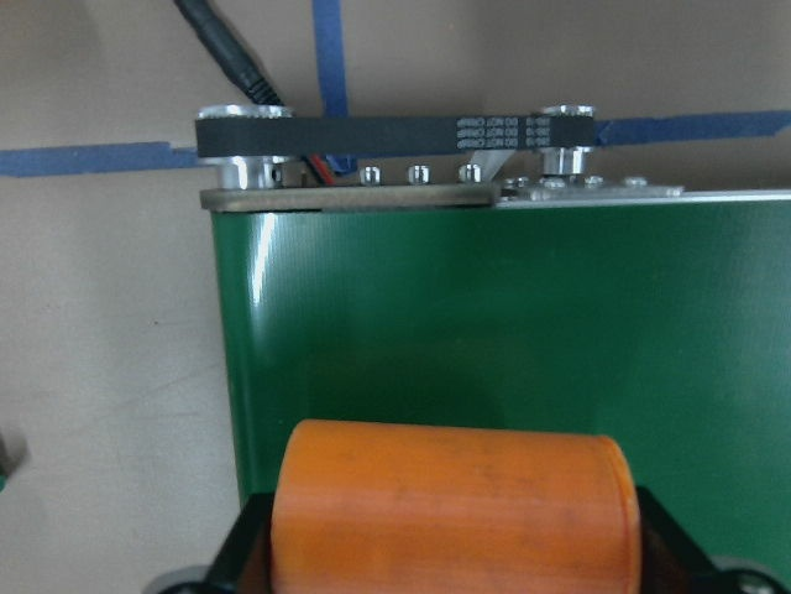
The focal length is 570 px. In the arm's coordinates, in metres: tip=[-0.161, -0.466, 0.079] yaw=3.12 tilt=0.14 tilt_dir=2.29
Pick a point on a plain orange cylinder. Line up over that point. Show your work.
Plain orange cylinder: pixel (388, 507)
Spot straight below the gripper: (443, 505)
Offset right in the image: about -0.016 m
Offset up in the image: about 0.016 m
Image right, in the arm's axes = (cos(yaw), sin(yaw)) = (cos(3.12), sin(3.12)) = (-1.000, 0.022)
Image up, in the arm's axes = (-sin(yaw), cos(yaw)) = (-0.022, -1.000)
Move = offset right * image right + offset up * image up = -0.016 * (-1.000, 0.022) + 0.016 * (-0.022, -1.000) = (0.016, -0.016) m
New position = tip + move = (-0.161, -0.466) + (0.016, -0.016) = (-0.145, -0.482) m
Length of the move = sqrt(0.016^2 + (-0.016)^2) = 0.023 m
Lined up before moving (within 0.02 m)? 0.023 >= 0.02, so no
